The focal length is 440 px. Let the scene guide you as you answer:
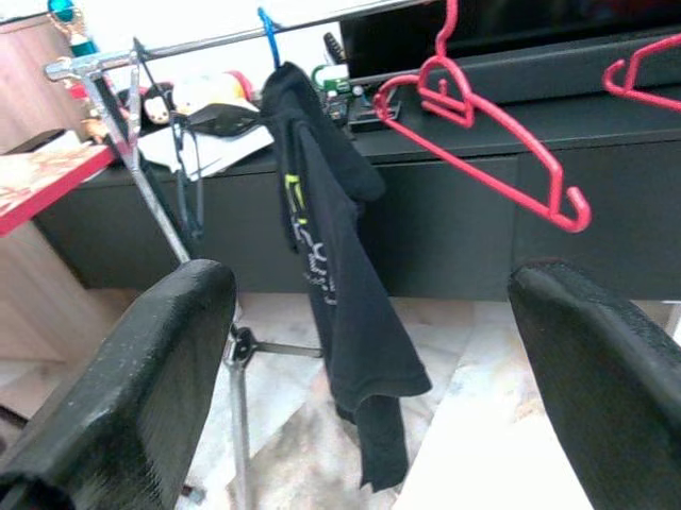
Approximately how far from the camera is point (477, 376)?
99.2cm

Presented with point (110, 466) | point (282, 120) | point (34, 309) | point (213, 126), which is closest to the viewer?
point (110, 466)

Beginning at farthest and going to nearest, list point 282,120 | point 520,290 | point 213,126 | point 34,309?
1. point 34,309
2. point 213,126
3. point 282,120
4. point 520,290

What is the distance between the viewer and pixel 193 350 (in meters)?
0.076

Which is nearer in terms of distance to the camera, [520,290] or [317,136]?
[520,290]

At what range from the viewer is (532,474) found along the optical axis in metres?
0.816

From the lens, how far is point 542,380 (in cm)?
9.1

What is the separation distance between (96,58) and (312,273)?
38.2 cm

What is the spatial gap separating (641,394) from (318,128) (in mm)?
474

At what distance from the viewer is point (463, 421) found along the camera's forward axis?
3.015ft

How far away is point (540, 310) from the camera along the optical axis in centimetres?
8.7

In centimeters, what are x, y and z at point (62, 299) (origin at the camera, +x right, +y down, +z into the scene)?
(-75.4, 11.8, 115.2)

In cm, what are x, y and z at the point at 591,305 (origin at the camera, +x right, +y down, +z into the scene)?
(4.2, 0.9, 7.4)

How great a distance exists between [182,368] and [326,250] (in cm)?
46.0

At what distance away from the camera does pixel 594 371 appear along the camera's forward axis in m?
0.071

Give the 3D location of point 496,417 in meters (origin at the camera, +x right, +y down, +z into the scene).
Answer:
(0.319, 0.342, 0.913)

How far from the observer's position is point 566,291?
79 mm

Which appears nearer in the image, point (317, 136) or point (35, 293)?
point (317, 136)

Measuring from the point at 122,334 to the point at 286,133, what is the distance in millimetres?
421

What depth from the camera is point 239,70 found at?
3.606 ft

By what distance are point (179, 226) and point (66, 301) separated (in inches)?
27.79

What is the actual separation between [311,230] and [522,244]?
433 mm

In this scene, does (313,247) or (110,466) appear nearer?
(110,466)
